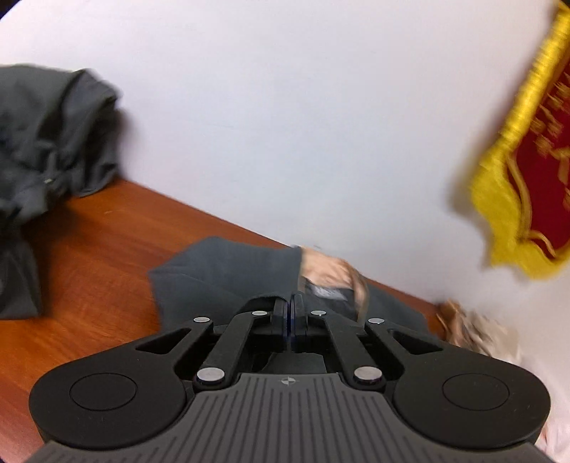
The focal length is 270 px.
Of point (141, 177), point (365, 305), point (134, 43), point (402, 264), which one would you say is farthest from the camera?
point (402, 264)

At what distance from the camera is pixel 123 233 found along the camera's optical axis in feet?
1.002

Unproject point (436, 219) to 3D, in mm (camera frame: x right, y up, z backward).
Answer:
(270, 31, -442)

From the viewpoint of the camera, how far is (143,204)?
358 mm

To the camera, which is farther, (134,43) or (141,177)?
(141,177)

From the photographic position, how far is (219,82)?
289mm

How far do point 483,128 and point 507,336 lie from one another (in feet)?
2.152

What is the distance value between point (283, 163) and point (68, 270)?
12.41 inches

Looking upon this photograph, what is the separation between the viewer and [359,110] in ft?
1.050

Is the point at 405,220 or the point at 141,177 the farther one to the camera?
the point at 405,220

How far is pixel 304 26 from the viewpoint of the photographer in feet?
0.806

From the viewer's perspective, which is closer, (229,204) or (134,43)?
(134,43)

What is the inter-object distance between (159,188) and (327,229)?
287 mm

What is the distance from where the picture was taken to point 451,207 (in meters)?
0.424

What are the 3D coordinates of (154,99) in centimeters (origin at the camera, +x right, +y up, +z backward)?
(-18.1, 18.4, -29.3)

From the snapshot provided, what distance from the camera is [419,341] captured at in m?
0.077

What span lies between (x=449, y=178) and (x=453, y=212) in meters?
0.079

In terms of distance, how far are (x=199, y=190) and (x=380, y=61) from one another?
1.047 ft

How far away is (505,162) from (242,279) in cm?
43.6

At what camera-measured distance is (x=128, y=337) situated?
225 millimetres

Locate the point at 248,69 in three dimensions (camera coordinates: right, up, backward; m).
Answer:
(-0.051, 0.205, -0.281)

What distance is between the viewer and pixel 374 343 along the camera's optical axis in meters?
0.082

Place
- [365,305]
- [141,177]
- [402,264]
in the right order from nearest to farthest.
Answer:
[141,177] → [365,305] → [402,264]
